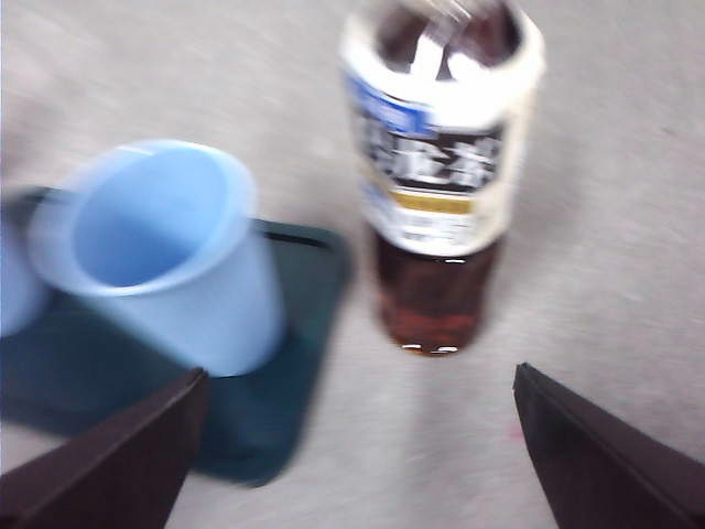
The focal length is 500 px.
Checking: how far is the oolong bottle at column 441, row 165 from my camera right now?
[A] 15 cm
[B] 29 cm
A
Do you think the spot at pixel column 660, row 56 or the spot at pixel column 473, row 132 is closer to the camera?
[A] the spot at pixel column 660, row 56
[B] the spot at pixel column 473, row 132
B
If you measured from the camera, would the spot at pixel column 28, row 356 or the spot at pixel column 652, row 482 be closer?
[A] the spot at pixel column 652, row 482
[B] the spot at pixel column 28, row 356
A
For the spot at pixel column 302, row 465 and the spot at pixel column 28, row 181, whose distance to the camera is larger?
[A] the spot at pixel column 28, row 181
[B] the spot at pixel column 302, row 465
A
Please report the distance between the lens and the spot at pixel column 302, row 147.
[A] 62 cm
[B] 23 cm
[C] 38 cm
C
